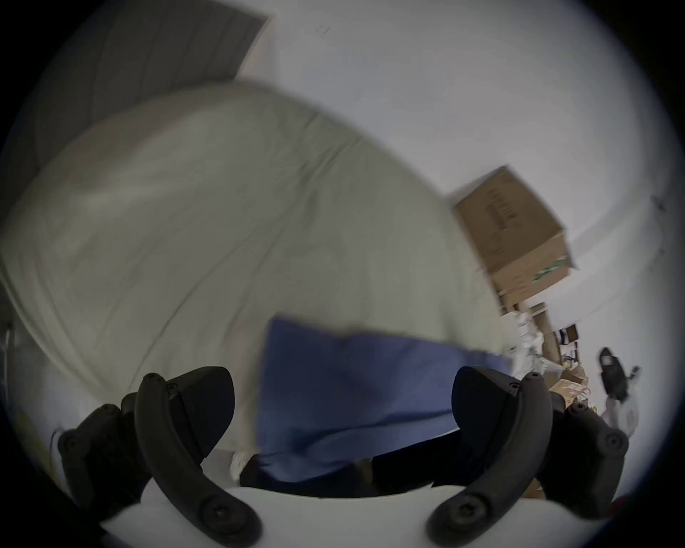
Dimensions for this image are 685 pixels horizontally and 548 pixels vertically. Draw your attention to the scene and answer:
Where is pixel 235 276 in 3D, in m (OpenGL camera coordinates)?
(-0.111, -0.002, -0.192)

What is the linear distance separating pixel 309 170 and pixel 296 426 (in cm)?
41.1

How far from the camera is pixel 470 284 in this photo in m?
0.58

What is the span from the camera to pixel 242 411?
0.14 metres

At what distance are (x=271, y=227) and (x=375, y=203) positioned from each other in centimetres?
27.6

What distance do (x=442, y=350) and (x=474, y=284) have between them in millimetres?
414

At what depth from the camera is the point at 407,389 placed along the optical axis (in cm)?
24.2

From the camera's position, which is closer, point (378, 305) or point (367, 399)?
point (367, 399)

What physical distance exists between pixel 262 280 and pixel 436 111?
114.9 cm

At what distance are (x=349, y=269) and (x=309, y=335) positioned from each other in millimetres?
120

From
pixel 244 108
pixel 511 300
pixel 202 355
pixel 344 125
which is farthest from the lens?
pixel 511 300

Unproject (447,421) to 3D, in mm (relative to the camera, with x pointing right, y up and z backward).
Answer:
(172, -242, -248)

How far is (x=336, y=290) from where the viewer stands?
26.0 cm

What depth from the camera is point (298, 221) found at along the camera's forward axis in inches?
11.12

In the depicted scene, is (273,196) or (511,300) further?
(511,300)

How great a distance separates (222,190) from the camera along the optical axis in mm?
231

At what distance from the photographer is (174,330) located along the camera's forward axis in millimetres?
134

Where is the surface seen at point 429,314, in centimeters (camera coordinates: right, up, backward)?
(16.3, -7.4, -35.7)

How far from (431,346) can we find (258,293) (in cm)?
28.5

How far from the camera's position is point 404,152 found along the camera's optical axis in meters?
0.97

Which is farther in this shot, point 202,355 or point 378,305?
point 378,305

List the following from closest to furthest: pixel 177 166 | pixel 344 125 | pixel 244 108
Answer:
1. pixel 177 166
2. pixel 244 108
3. pixel 344 125

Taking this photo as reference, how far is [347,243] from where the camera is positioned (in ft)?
1.04
